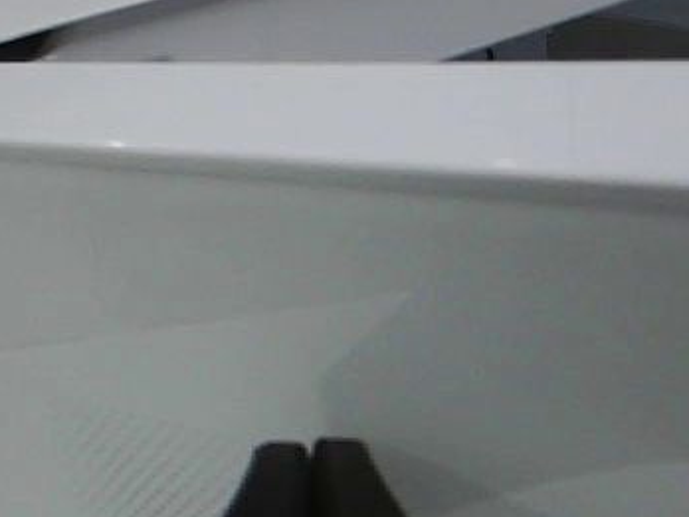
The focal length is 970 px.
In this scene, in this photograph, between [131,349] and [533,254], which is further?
[131,349]

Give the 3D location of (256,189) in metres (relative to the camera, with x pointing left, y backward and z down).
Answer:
(0.010, -0.112, -0.008)

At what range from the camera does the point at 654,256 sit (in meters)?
0.094

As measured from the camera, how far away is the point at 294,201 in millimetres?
110

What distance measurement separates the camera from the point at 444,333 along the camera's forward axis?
0.108m

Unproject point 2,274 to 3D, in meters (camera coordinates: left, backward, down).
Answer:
(0.049, -0.139, 0.002)

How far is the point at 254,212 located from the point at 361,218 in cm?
1.4

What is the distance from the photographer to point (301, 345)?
11.9 centimetres

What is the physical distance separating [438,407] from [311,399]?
1.7 centimetres

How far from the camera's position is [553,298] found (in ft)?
0.330

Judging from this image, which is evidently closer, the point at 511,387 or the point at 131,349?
the point at 511,387

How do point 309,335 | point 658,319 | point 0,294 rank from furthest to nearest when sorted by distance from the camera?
1. point 0,294
2. point 309,335
3. point 658,319

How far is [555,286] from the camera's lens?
0.328 feet

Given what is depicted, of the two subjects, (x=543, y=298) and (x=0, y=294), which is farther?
(x=0, y=294)

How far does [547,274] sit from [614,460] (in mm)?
22

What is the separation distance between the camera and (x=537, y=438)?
0.358 ft

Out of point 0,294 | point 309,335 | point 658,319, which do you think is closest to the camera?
point 658,319

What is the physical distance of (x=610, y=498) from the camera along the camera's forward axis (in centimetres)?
10.8

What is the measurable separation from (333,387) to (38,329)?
4.9 centimetres

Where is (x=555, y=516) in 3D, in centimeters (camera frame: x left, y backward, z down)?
(-2.4, -11.3, 2.9)

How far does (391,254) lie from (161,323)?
38mm

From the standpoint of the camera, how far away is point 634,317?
0.320 feet
